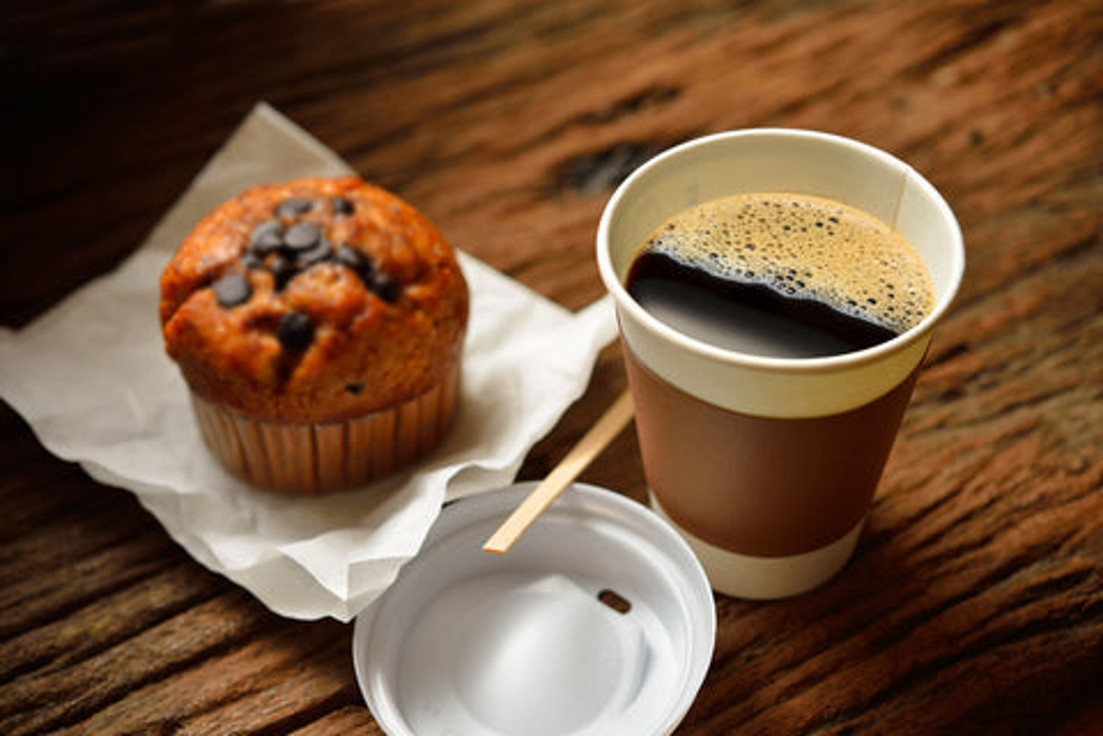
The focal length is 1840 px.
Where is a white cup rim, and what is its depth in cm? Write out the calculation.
Position in the image: (759, 357)
Opposite edges: (598, 251), (961, 279)
Size in pixels = sqrt((961 - 598)**2 + (279 - 251)**2) = 364 px
Real size ~ 7.6 cm
Distance = focal length * real size / size in pixels = 1840 * 7.6 / 364 = 38.4 cm
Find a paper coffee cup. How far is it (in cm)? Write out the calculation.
Position in the image: (768, 392)
Opposite edges: (759, 594), (787, 129)
Size in pixels = sqrt((787 - 759)**2 + (594 - 129)**2) = 466 px
Real size ~ 10.3 cm
Distance = focal length * real size / size in pixels = 1840 * 10.3 / 466 = 40.7 cm
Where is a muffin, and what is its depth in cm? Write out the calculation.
Position in the image: (318, 332)
Opposite edges: (270, 185), (366, 481)
Size in pixels = sqrt((366 - 270)**2 + (481 - 185)**2) = 311 px
Real size ~ 7.6 cm
Distance = focal length * real size / size in pixels = 1840 * 7.6 / 311 = 45.0 cm
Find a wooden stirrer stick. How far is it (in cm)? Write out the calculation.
Position in the image: (561, 474)
Opposite edges: (490, 550), (630, 394)
Size in pixels = sqrt((630 - 490)**2 + (550 - 394)**2) = 210 px
Real size ~ 5.0 cm
Distance = focal length * real size / size in pixels = 1840 * 5.0 / 210 = 43.8 cm
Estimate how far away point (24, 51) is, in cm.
58.3
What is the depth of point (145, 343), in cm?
50.1
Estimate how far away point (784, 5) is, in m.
0.604
